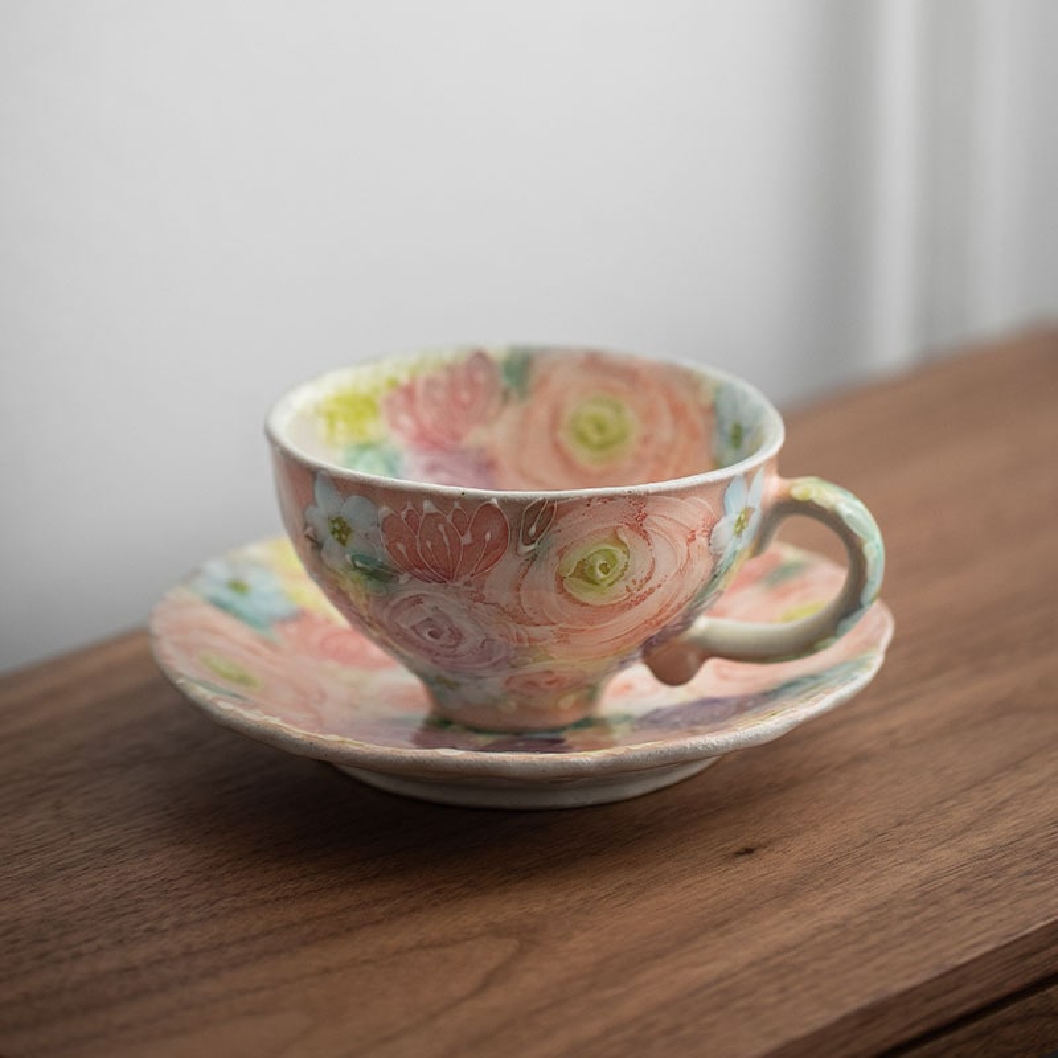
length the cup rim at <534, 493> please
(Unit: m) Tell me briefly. Maybe 0.102 m.
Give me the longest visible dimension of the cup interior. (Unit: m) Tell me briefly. Approximately 0.111 m.
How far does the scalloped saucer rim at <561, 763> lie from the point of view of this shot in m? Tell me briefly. About 0.460 m from the camera.
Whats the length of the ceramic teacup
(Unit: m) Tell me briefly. About 0.117 m, I think.
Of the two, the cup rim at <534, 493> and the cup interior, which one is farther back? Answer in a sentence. The cup interior is deeper.
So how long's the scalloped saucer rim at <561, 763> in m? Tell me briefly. 0.129 m or so.
